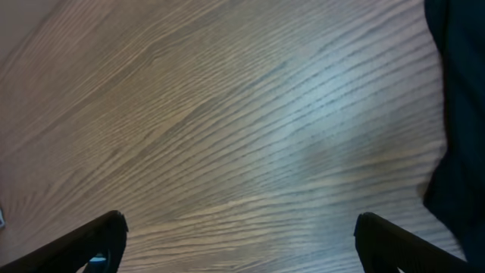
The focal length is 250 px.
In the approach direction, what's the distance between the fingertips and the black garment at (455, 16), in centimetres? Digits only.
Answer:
12.7
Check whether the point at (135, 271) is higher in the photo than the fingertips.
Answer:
no
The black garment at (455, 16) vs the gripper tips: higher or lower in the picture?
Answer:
higher
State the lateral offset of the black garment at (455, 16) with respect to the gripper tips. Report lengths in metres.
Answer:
right: 0.156
